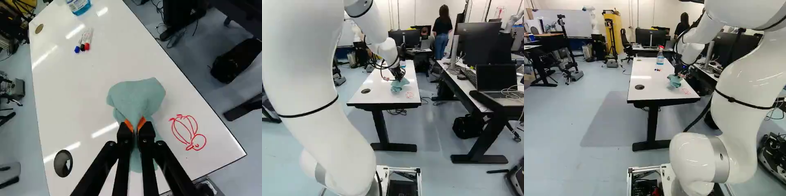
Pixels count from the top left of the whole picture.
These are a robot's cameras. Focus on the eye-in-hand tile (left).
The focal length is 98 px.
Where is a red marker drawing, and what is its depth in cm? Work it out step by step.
Location: (188, 132)
Edges: (176, 138), (198, 126)
Apparent size = sqrt((198 - 176)**2 + (138 - 126)**2) = 25 px
Actual size ~ 6.4 cm
Distance = focal length * actual size / apparent size = 98 * 6.4 / 25 = 25.1 cm
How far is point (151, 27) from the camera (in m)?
1.326
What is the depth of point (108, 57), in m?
0.395
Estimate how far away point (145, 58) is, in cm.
34.5
